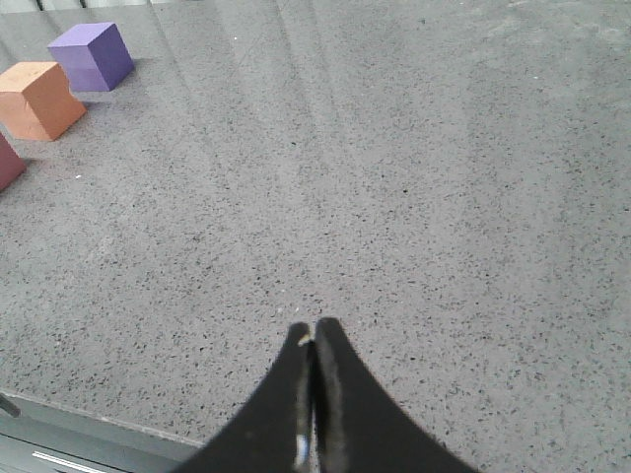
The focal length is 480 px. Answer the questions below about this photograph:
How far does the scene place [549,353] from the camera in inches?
10.62

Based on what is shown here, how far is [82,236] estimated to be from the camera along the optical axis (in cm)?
41.2

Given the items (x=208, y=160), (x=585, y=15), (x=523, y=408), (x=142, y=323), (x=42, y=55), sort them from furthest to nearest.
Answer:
(x=42, y=55), (x=585, y=15), (x=208, y=160), (x=142, y=323), (x=523, y=408)

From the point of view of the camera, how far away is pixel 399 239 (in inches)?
13.65

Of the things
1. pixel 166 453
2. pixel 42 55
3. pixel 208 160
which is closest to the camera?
pixel 166 453

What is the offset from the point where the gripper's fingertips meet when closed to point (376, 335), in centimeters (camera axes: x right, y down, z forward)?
(3.6, 3.5, 18.0)

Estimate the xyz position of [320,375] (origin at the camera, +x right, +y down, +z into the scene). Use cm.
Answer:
(0.2, 2.8, 9.0)

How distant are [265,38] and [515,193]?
40.8 cm

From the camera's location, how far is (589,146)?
38.2 cm

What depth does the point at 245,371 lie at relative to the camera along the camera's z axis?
0.294 m

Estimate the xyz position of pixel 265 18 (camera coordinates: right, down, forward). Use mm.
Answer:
(-65, -288, 681)

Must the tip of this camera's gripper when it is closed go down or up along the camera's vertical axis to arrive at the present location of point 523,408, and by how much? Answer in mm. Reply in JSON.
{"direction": "down", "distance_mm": 62}

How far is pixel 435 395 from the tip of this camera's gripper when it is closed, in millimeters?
171

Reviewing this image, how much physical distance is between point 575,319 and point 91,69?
22.30 inches

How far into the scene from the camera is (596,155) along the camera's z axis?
37.3cm

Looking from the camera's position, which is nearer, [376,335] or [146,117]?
[376,335]

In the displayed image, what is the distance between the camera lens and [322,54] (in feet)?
1.878

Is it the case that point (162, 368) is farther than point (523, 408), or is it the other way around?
point (162, 368)

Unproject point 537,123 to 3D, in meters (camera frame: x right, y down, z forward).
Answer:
(0.190, -0.086, 0.413)

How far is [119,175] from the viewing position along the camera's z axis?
18.36 inches

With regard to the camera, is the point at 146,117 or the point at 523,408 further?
the point at 146,117

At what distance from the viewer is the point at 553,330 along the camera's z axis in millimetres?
279

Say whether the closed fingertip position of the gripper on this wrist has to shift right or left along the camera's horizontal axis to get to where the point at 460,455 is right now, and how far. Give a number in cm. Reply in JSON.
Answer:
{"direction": "right", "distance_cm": 7.0}

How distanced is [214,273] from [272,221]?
0.205 ft

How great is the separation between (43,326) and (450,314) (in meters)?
0.280

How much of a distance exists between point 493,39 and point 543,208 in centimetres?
26.4

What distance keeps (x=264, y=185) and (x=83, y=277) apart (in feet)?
0.523
